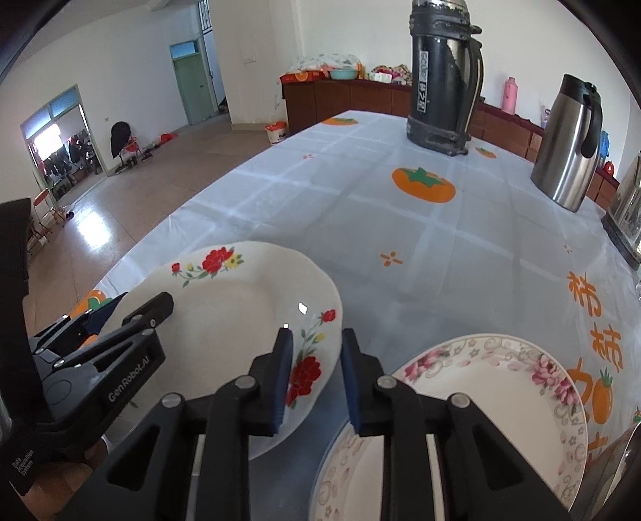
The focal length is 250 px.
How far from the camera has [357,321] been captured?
0.549ft

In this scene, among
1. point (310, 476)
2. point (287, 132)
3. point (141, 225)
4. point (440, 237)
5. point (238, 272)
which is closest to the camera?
point (310, 476)

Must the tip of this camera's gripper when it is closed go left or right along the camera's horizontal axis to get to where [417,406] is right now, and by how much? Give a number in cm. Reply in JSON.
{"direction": "right", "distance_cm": 3.0}

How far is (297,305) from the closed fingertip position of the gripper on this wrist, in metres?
0.034

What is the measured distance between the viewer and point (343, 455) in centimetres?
9.1

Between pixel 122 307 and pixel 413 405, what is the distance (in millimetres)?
201

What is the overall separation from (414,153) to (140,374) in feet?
1.456

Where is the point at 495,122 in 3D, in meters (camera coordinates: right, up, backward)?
(1.409, 1.176, -1.224)

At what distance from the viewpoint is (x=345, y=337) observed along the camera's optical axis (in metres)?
0.110

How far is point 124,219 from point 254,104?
2318 mm

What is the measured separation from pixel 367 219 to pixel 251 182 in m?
0.175

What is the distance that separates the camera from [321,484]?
0.256 ft

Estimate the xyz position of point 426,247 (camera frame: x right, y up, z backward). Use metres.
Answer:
(0.104, 0.025, -0.209)

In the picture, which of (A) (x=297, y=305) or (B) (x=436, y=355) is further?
(A) (x=297, y=305)

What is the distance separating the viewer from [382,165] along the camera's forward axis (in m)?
0.320

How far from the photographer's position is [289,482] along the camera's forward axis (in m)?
0.101

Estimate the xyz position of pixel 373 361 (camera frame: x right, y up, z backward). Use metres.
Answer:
(0.023, -0.033, -0.089)

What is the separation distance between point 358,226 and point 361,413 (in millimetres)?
192

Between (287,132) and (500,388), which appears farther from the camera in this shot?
(287,132)

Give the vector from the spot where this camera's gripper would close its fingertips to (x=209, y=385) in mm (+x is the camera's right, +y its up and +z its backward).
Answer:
(-69, -36, -9)

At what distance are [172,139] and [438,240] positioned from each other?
5.473m

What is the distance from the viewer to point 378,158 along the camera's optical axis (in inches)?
13.44

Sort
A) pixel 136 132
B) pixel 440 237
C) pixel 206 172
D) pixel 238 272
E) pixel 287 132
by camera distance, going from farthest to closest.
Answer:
pixel 136 132 > pixel 287 132 > pixel 206 172 > pixel 440 237 > pixel 238 272

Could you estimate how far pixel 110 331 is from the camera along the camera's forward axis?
0.134 meters

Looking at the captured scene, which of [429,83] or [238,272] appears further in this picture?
[429,83]

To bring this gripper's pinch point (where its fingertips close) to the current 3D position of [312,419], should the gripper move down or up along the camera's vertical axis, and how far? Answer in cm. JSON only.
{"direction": "down", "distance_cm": 4.9}

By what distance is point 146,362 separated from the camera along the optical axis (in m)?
0.094
